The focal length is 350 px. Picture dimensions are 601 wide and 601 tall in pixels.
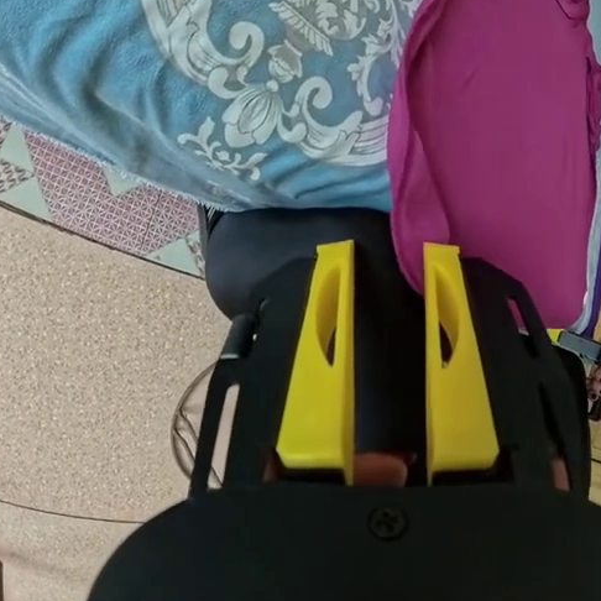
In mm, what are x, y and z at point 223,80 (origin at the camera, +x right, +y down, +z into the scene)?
(-47, -114, 163)

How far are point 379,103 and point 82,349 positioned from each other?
2.405ft

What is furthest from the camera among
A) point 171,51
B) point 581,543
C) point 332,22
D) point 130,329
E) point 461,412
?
point 130,329

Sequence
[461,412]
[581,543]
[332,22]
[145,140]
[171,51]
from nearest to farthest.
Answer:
1. [581,543]
2. [461,412]
3. [171,51]
4. [332,22]
5. [145,140]

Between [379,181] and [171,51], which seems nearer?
[171,51]

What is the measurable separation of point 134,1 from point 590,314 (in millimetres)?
888

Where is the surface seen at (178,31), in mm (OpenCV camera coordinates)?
(-70, -130, 140)

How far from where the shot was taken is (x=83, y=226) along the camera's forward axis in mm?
627

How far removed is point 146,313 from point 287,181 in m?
0.60

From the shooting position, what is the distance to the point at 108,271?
673 mm

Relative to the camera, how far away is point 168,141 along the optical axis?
207mm

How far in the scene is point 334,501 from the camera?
5.4 centimetres

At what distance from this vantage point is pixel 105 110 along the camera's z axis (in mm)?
186

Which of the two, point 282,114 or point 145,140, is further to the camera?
point 145,140

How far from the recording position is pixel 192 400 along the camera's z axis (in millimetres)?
833

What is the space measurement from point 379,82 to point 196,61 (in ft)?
0.40

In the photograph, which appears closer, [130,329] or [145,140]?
[145,140]

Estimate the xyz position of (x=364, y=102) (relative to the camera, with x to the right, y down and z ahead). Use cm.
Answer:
(3.6, -12.8, 19.9)

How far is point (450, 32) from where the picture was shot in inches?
8.70

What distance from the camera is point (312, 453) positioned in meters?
0.07

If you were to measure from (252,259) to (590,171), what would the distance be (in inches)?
24.78

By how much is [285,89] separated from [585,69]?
670 millimetres

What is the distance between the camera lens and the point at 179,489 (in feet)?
2.79
